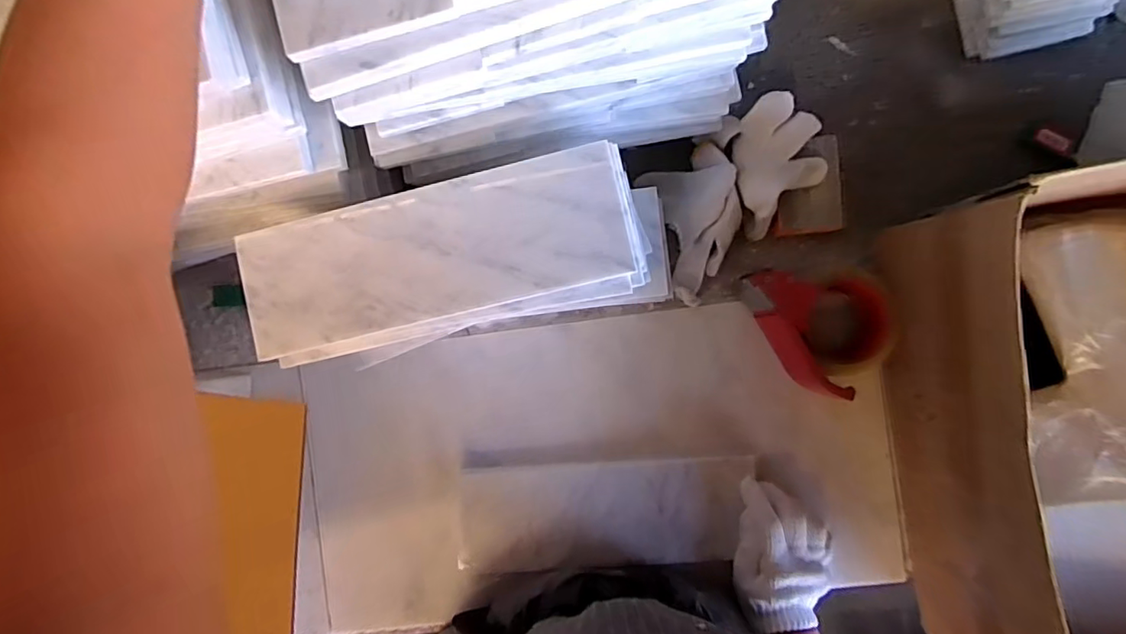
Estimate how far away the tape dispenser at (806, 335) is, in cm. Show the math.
Opposite edges: (740, 298), (886, 298)
Real size ≈ 14.2 cm
Apparent size = 886 - 740 = 146 px
Focal length ≈ 550 px
Depth = focal length × real size / apparent size = 550 × 14.2 / 146 = 53.5 cm
